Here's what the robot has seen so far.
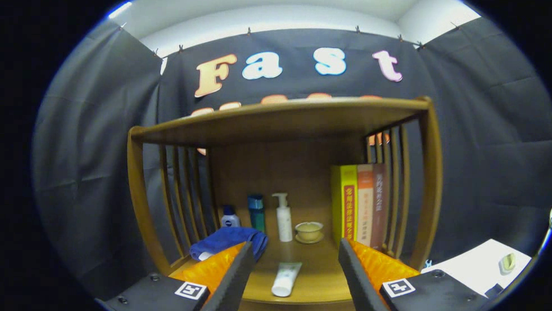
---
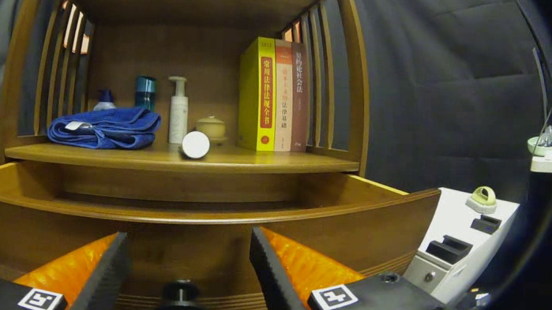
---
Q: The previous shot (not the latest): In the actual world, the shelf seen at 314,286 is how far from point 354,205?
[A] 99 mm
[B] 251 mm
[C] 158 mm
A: B
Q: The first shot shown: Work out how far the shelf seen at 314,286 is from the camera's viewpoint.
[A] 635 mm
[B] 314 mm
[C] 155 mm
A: B
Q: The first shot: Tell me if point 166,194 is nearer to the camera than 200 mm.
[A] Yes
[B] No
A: B
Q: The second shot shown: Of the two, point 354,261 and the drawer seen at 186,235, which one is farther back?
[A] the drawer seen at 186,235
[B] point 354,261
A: B
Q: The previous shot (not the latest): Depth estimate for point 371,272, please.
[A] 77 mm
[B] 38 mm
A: A
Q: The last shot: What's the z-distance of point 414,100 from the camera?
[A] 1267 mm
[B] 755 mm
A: A
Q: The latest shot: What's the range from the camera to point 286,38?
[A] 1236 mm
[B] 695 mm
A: B
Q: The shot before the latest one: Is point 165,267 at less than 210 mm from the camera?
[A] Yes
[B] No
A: B
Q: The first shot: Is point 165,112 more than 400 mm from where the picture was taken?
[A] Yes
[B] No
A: A
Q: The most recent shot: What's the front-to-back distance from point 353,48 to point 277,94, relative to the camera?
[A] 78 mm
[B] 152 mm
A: B
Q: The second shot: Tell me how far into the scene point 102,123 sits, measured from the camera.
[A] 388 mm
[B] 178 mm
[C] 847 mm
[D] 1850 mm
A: A
